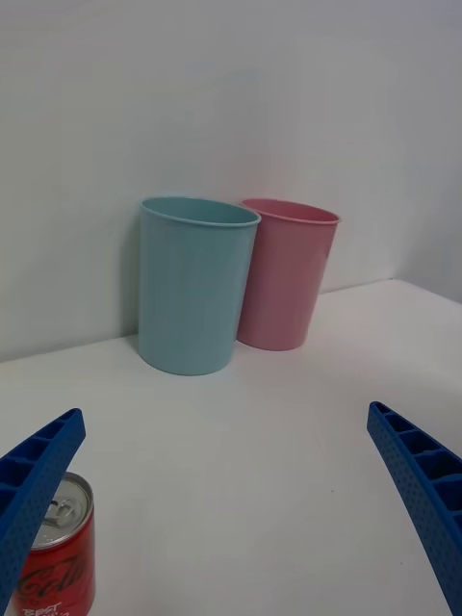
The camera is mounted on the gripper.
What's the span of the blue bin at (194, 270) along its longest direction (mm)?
That's around 263 millimeters.
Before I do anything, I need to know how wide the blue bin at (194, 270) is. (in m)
It measures about 0.143 meters.
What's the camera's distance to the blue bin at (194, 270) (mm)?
479 millimeters from the camera.
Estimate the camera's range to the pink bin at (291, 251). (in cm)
The depth is 56.0 centimeters.
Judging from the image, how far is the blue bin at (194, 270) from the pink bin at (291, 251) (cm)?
I'd say 16.2 centimeters.
